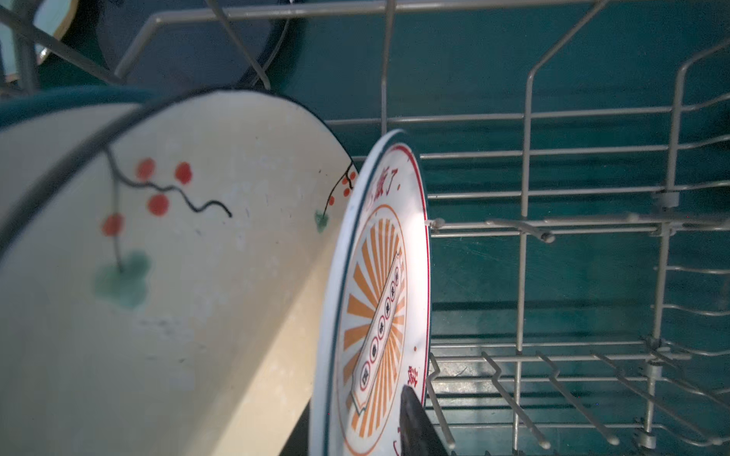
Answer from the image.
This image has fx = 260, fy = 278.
Q: Can you tell how far point (232, 107) is from the camera?
A: 8.0 centimetres.
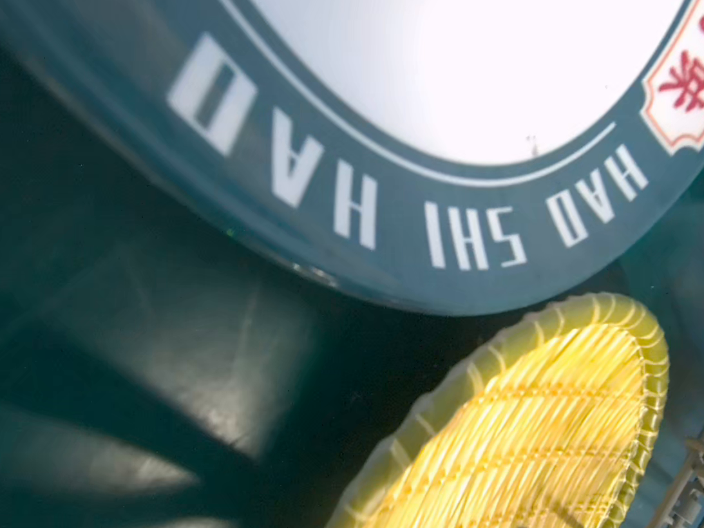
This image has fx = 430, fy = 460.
Q: Can you tell how far point (619, 443) is from the camera?
A: 15.7 centimetres.
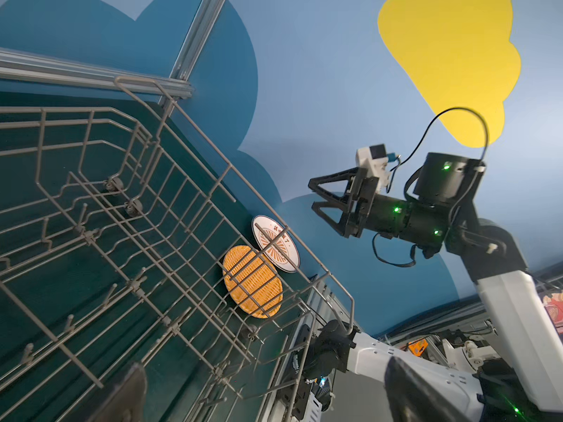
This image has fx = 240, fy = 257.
Q: Can you tell how far point (476, 234) is from the camera?
A: 33.8 centimetres.
